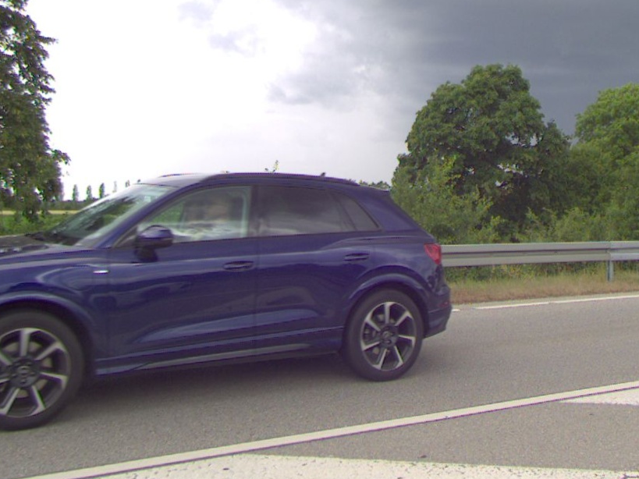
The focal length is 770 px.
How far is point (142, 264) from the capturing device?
5169mm

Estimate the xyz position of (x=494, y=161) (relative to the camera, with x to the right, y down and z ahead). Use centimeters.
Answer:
(916, -390, 3953)

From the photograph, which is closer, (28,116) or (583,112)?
(28,116)

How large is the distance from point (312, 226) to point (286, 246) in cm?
65

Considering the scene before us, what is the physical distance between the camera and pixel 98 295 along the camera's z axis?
5.06 metres

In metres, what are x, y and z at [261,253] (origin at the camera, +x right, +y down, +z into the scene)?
(-0.41, 0.10, 5.57)

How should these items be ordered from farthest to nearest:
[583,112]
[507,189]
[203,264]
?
1. [583,112]
2. [507,189]
3. [203,264]

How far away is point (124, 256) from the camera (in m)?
5.20

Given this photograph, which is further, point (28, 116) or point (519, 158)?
point (519, 158)

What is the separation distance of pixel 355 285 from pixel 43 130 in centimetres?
1103

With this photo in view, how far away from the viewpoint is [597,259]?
12.8 meters

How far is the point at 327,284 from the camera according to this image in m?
5.84

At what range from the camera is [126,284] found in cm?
508

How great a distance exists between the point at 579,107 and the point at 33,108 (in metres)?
41.8

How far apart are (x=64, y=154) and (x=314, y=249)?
950cm

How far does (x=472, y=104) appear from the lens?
3900cm

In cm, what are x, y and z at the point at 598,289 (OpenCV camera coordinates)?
(416, 72, 1127)

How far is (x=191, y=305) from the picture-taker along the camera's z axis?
5.38 meters

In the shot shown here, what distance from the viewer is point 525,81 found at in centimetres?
4225

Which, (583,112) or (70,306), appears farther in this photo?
(583,112)

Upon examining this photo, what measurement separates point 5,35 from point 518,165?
35.3 m

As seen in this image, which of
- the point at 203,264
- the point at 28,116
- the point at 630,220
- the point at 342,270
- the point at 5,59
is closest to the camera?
the point at 203,264

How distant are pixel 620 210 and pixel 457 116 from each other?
23673mm
